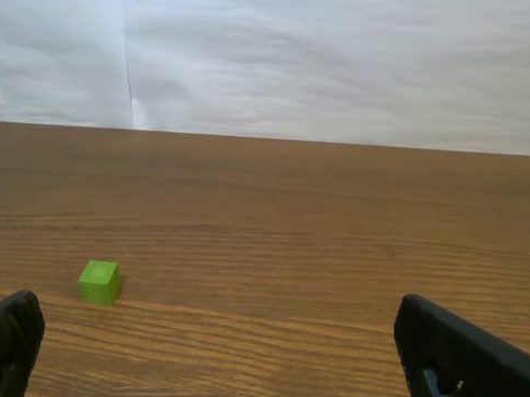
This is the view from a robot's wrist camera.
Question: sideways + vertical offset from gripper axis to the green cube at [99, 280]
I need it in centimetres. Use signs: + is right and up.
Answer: [-10.3, -13.1]

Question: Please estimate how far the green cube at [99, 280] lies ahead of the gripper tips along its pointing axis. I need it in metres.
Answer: 0.164

